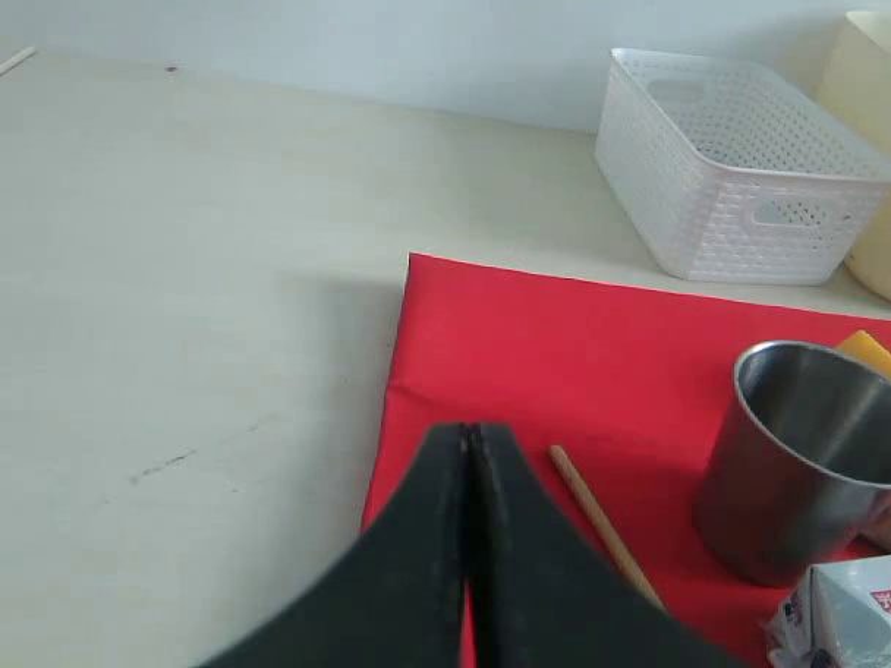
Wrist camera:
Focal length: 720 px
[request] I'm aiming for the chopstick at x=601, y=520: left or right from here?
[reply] right
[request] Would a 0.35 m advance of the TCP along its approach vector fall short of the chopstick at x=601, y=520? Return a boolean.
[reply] false
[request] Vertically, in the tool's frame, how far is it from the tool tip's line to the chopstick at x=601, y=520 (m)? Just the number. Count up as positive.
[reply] -0.13
